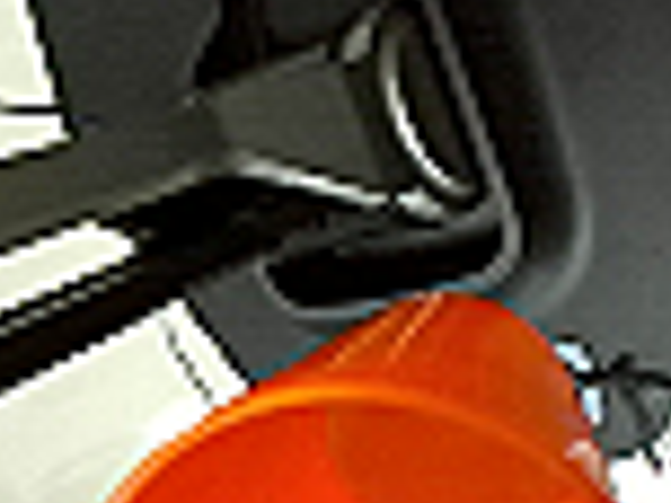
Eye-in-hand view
Camera-wise, the spot at 525,83 or the spot at 278,30, which is closer?

The spot at 525,83.

Work out how far the spot at 437,22 is from the camera's viewpoint. I need it in centimetres. No need to be exact.

About 42 cm.

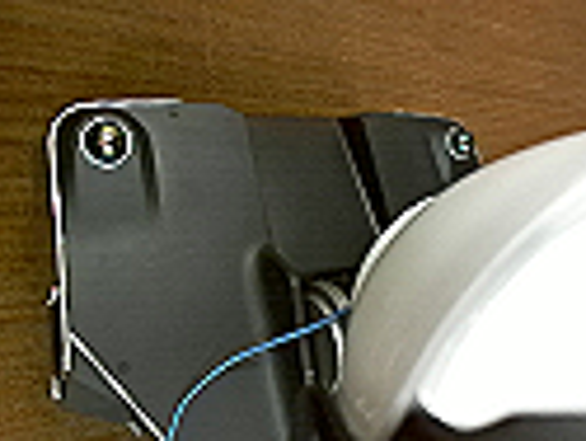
Work out how far the spot at 175,265 is from the camera's viewpoint. I need it in centimetres. No need to be exact.

About 45 cm.

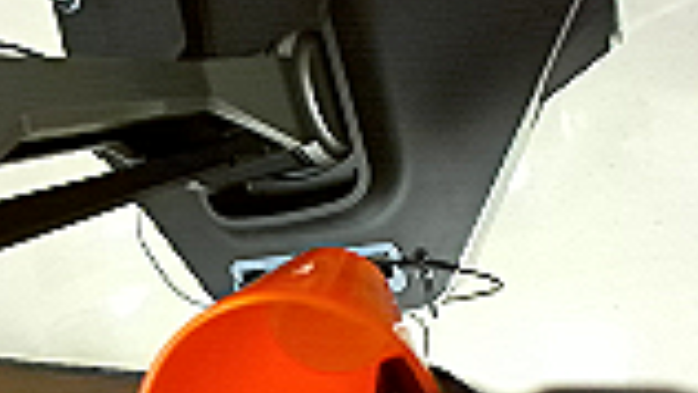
Work out how far the orange bowl near 293,337 is from the camera's viewpoint. I need it in centimetres. No need to be exact.

About 17 cm.

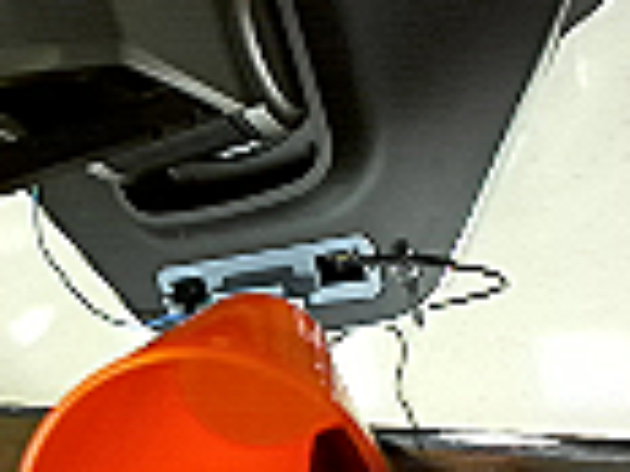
Work out how far the spot at 404,415 is from the camera's viewpoint. I need it in centimetres. No need to be exact.

About 87 cm.

